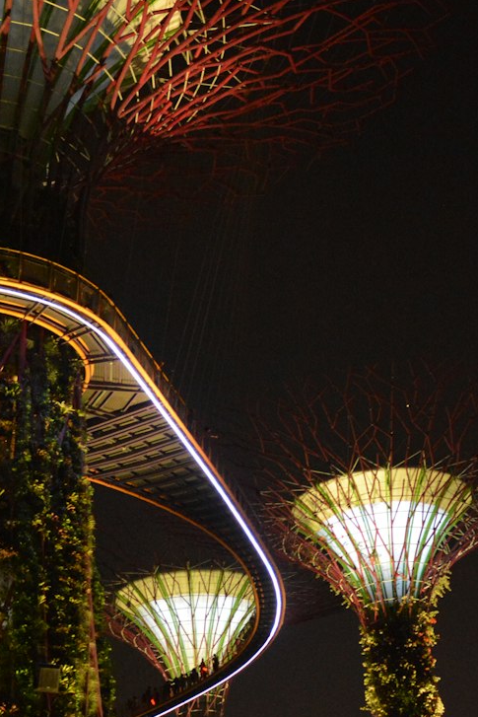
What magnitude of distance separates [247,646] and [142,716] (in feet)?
16.7

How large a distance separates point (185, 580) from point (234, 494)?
2284cm

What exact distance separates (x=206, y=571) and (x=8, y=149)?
33.1m

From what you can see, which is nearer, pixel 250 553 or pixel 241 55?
pixel 241 55

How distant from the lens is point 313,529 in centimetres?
3448

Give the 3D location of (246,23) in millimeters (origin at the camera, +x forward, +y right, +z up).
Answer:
(19496, 139, 5880)

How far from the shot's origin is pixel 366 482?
3380 cm

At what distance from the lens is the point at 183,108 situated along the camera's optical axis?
21.6 meters

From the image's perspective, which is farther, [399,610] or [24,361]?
[399,610]

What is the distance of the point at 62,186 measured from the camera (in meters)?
20.0

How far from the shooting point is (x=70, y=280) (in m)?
18.8

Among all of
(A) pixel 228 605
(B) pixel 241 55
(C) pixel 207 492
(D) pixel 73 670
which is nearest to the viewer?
(D) pixel 73 670

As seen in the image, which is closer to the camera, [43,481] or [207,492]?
[43,481]

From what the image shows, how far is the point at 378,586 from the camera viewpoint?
32.8m

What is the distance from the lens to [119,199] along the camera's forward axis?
27.8 m

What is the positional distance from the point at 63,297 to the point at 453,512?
18.6m

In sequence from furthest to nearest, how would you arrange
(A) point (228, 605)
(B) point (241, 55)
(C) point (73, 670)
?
(A) point (228, 605), (B) point (241, 55), (C) point (73, 670)

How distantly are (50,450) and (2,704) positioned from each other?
13.4ft

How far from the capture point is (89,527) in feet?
62.1

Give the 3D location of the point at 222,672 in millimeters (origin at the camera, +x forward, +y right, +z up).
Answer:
(42440, -620, -11561)

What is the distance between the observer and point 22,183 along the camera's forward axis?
762 inches

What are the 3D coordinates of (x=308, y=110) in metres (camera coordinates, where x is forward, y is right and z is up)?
(24.49, 1.54, 5.43)

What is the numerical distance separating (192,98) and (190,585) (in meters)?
31.7
